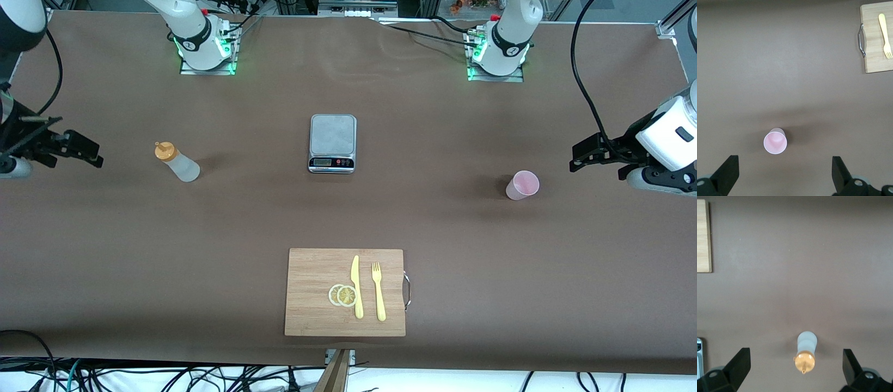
Is the gripper going to be short of the bottle near (805,350) even after moving 400 mm in the direction it points?
[A] No
[B] Yes
A
how far is the bottle near (805,350) off the gripper centerline, left or right?
7 mm right.
